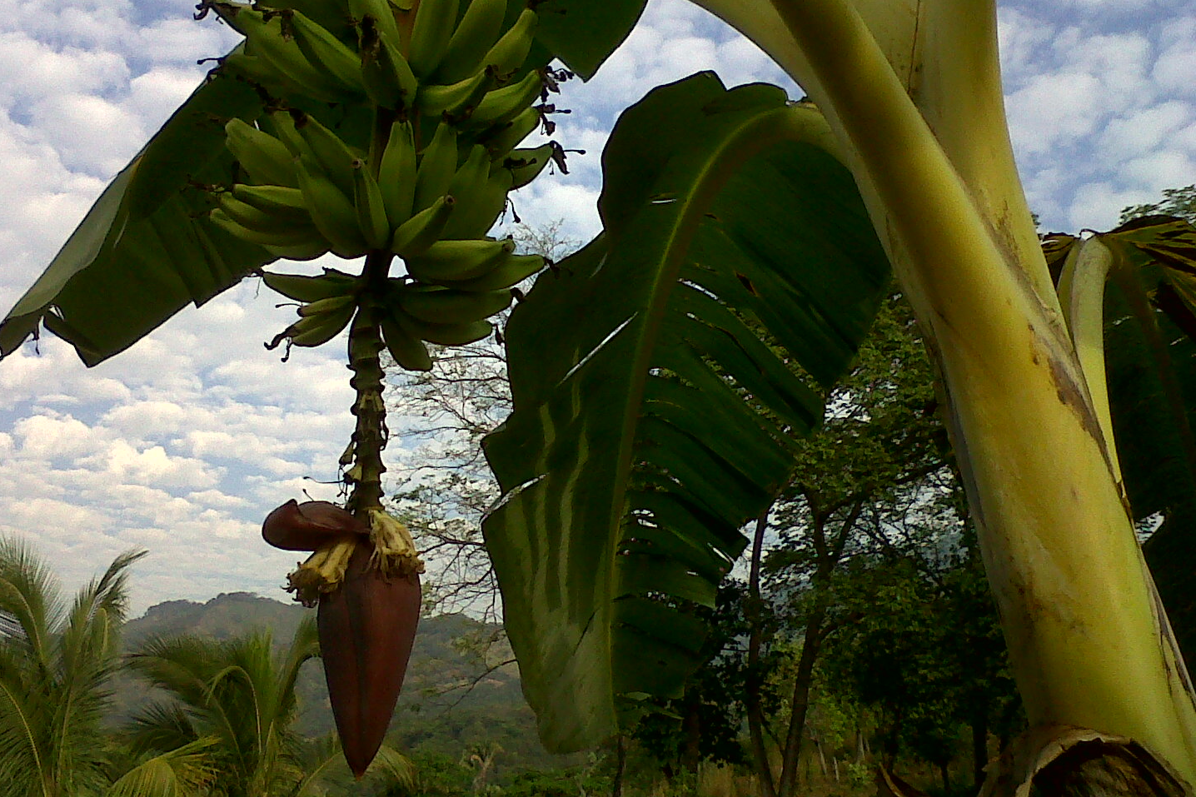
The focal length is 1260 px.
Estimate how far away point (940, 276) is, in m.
1.15
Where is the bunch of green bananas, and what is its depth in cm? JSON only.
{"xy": [410, 150], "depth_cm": 106.8}
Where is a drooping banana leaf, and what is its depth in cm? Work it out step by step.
Pixel: (670, 392)
Edge pixels: (547, 744), (771, 88)
Size in the image = √((771 − 547)² + (744 − 88)²) = 693 px
Real size ≈ 92.9 cm
Depth = focal length × real size ÷ size in the image = 1260 × 92.9 ÷ 693 = 168.9 cm
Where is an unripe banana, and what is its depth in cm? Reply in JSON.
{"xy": [280, 50], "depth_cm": 114.6}
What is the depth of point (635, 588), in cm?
168.7
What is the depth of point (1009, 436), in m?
1.11
